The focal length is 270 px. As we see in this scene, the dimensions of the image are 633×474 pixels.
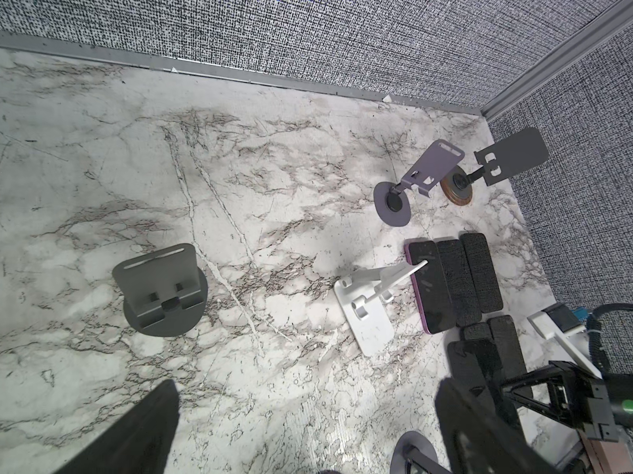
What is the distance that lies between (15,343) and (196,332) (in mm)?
154

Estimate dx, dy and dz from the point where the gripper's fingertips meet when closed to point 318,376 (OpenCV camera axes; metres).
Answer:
(0.007, 0.118, 0.250)

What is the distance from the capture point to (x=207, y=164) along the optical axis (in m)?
0.357

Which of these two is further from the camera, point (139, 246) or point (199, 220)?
point (199, 220)

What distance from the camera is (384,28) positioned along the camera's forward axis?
1.535 ft

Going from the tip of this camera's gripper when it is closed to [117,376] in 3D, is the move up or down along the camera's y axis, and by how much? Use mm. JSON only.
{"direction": "down", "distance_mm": 78}

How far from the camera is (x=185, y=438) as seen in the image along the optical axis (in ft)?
0.866

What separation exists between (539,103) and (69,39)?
3.110 feet

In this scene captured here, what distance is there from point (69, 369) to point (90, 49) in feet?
1.217

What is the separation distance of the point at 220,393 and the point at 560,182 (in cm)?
84.5

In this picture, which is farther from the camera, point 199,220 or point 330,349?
point 330,349

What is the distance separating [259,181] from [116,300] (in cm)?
22.0

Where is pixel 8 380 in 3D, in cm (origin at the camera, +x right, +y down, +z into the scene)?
(-27.3, 11.9, 22.1)

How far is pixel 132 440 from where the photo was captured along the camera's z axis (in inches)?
2.67

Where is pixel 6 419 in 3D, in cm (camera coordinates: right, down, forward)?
(-26.7, 14.6, 21.4)

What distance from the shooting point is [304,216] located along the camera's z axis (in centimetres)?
40.2

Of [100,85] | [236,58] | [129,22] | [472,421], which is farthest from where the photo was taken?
[236,58]

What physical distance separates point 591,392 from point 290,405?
366 millimetres

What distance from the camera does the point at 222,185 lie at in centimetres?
35.8

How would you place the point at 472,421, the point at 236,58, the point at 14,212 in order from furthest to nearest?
the point at 236,58, the point at 14,212, the point at 472,421

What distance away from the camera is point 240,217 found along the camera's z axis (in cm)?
35.7

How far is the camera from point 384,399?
37.4 centimetres

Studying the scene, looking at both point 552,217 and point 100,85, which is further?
point 552,217

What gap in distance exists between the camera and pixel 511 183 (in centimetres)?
76.0

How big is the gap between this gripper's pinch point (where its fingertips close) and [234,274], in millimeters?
259

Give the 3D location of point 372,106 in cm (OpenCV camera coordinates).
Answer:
(11.1, -24.4, 54.3)

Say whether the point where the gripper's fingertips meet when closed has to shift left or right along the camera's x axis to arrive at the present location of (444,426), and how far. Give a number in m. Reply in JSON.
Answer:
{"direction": "right", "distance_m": 0.046}
